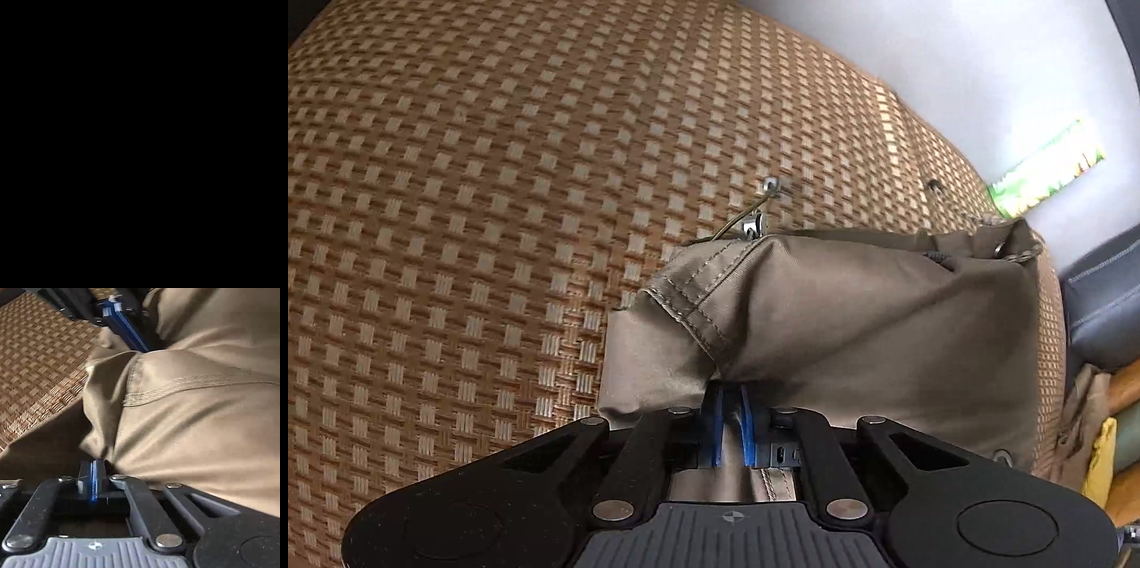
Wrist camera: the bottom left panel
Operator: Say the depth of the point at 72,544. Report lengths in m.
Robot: 0.058 m.
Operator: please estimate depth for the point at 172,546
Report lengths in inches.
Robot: 2.3 in.
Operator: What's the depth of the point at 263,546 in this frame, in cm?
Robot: 5.7 cm.
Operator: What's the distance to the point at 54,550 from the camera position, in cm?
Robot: 5.5 cm.
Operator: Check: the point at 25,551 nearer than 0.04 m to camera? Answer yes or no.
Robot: No.
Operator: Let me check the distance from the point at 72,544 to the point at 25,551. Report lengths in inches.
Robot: 0.5 in.
